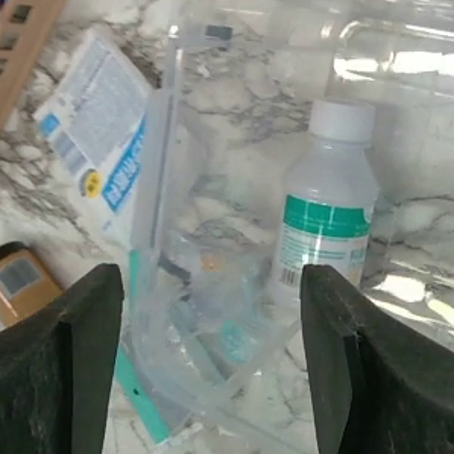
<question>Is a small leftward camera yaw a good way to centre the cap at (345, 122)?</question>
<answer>no</answer>
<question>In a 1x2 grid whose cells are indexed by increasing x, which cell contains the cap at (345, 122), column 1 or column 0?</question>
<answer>column 1</answer>
